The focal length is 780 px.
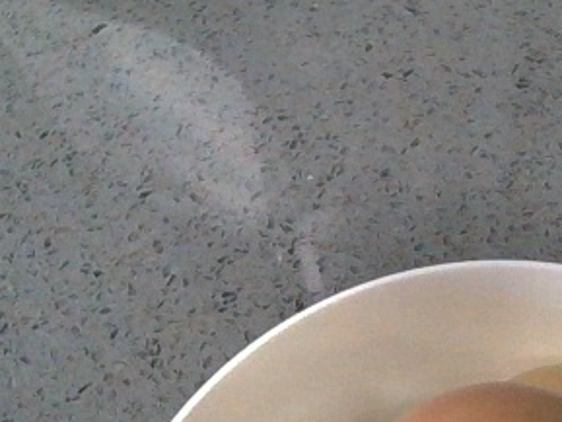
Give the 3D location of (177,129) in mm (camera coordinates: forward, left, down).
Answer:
(242, 30, -24)

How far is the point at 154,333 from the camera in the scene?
195 mm

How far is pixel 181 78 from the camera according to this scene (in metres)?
0.258

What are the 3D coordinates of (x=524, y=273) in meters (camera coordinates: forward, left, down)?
(0.127, -0.041, 0.010)

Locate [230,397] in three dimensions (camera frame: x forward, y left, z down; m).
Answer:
(0.124, 0.008, 0.030)

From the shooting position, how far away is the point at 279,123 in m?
0.236

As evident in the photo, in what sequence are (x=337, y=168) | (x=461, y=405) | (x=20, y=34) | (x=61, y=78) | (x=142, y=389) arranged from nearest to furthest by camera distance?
1. (x=461, y=405)
2. (x=142, y=389)
3. (x=337, y=168)
4. (x=61, y=78)
5. (x=20, y=34)

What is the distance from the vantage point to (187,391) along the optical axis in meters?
0.182

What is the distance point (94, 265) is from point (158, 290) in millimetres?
21

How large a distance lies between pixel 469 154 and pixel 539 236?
35mm

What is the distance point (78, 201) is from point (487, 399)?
169 mm

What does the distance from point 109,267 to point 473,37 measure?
13.1 centimetres

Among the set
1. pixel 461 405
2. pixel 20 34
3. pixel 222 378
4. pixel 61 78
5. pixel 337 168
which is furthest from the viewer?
pixel 20 34

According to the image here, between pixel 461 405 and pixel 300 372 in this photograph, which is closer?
pixel 461 405

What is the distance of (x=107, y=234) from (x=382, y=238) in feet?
0.245

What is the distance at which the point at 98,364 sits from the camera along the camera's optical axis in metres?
0.192

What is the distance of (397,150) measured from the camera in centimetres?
22.0

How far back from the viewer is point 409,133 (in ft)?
0.731

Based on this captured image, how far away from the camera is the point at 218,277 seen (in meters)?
0.202

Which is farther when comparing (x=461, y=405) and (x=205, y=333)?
(x=205, y=333)

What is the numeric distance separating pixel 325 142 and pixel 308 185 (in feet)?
0.055

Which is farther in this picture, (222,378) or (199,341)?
(199,341)

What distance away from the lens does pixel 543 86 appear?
0.225 metres
